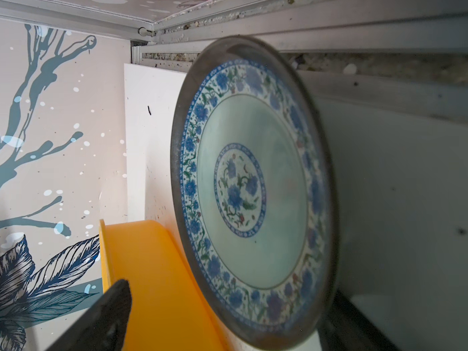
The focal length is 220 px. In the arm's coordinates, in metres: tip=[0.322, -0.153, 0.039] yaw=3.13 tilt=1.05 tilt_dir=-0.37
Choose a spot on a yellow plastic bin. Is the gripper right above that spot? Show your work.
Yellow plastic bin: at (172, 330)
Where the gripper would land: (279, 266)
Gap right in the image ≈ -0.066 m
Gap up in the image ≈ -0.071 m
Image right, in the arm's axes = (cos(yaw), sin(yaw)) = (cos(3.13), sin(3.13)) = (-1.000, 0.012)
Image up, in the arm's axes = (-sin(yaw), cos(yaw)) = (-0.012, -1.000)
Move = gap right · image right + gap up · image up = -0.066 · (-1.000, 0.012) + (-0.071) · (-0.012, -1.000) = (0.067, 0.070) m
Goal = tip + move = (0.322, -0.153) + (0.067, 0.070) = (0.389, -0.083) m
Length of the move = √(0.067² + 0.070²) = 0.097 m
Lined up (within 0.02 m)? 0.097 ≥ 0.02, so no
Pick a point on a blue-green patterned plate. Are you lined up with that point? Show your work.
Blue-green patterned plate: at (254, 197)
Where the gripper would land: (279, 266)
Gap right in the image ≈ -0.021 m
Gap up in the image ≈ 0.028 m
Image right, in the arm's axes = (cos(yaw), sin(yaw)) = (cos(3.13), sin(3.13)) = (-1.000, 0.012)
Image up, in the arm's axes = (-sin(yaw), cos(yaw)) = (-0.012, -1.000)
Move = gap right · image right + gap up · image up = -0.021 · (-1.000, 0.012) + 0.028 · (-0.012, -1.000) = (0.021, -0.028) m
Goal = tip + move = (0.322, -0.153) + (0.021, -0.028) = (0.343, -0.181) m
Length of the move = √(0.021² + (-0.028)²) = 0.035 m
Lined up (within 0.02 m)? 0.035 ≥ 0.02, so no
